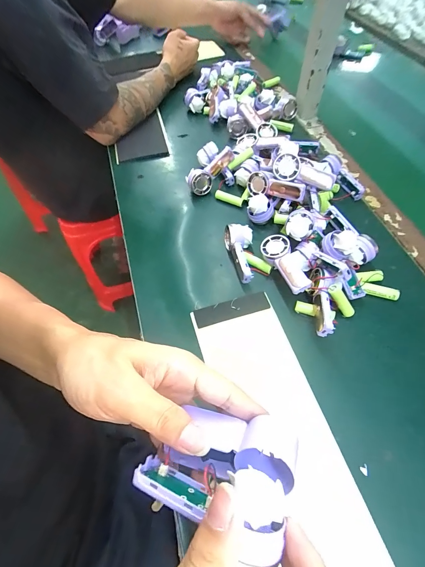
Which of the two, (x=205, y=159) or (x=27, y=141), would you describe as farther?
(x=27, y=141)

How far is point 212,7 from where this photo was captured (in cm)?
82.0

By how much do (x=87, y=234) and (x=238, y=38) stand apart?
2.464ft

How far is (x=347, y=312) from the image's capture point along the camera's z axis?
1.202 feet

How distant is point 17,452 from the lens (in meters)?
0.275

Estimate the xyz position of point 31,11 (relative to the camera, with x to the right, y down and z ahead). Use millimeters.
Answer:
(-273, -411, 433)

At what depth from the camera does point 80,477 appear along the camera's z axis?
0.326 m

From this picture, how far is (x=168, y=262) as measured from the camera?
0.442m

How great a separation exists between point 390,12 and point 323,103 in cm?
37.2

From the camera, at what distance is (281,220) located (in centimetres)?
43.0

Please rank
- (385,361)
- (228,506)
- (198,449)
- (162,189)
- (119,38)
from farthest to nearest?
1. (119,38)
2. (162,189)
3. (385,361)
4. (198,449)
5. (228,506)

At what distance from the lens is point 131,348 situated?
0.666 ft

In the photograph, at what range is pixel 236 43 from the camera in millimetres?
838

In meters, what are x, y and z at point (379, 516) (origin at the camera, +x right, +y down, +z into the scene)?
(0.157, 0.219, 0.268)

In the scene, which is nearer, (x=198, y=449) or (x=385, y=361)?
(x=198, y=449)

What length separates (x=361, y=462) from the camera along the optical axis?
294mm

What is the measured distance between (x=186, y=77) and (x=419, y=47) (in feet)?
2.025

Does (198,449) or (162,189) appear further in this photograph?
(162,189)

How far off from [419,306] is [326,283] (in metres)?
0.130

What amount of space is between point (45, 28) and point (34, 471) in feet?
2.016

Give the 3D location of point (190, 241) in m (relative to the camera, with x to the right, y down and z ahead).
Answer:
(-0.035, -0.068, 0.465)

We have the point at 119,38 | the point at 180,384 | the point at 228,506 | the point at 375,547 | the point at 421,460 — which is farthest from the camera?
the point at 119,38

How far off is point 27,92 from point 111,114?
15.6 cm
